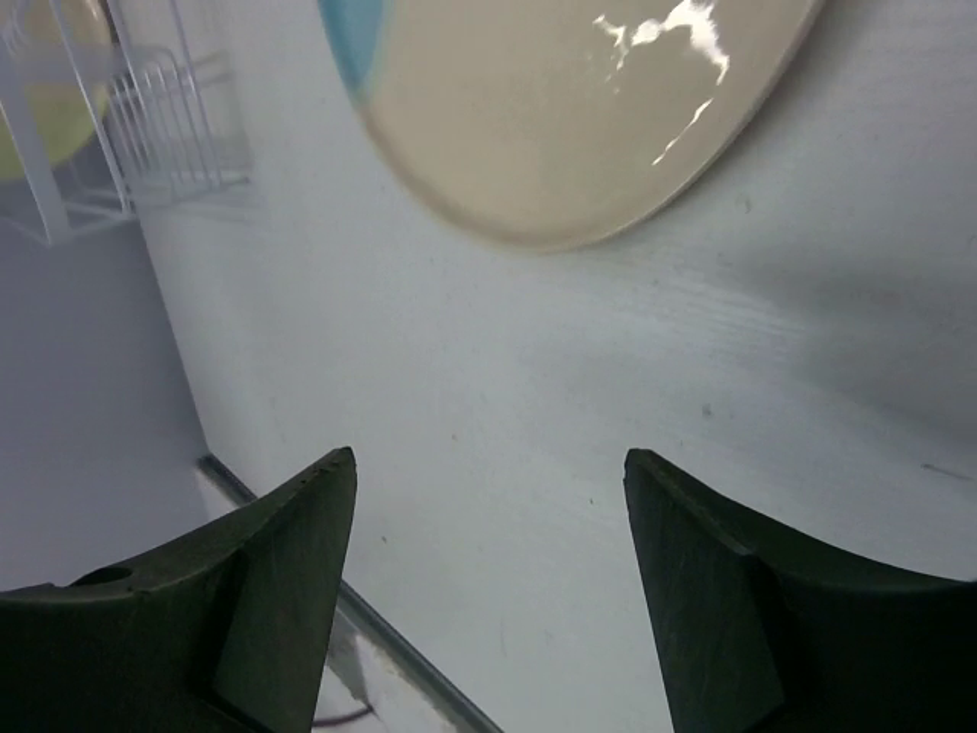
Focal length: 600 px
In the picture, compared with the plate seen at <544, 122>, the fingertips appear lower.
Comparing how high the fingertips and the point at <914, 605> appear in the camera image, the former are higher.
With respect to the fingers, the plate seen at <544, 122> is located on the right.
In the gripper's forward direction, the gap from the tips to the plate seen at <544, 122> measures 110 mm.
